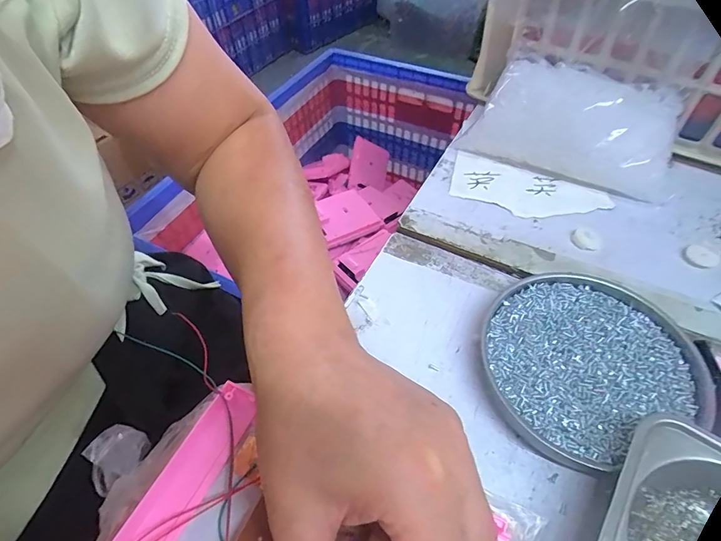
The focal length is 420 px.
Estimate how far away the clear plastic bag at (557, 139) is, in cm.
40.5
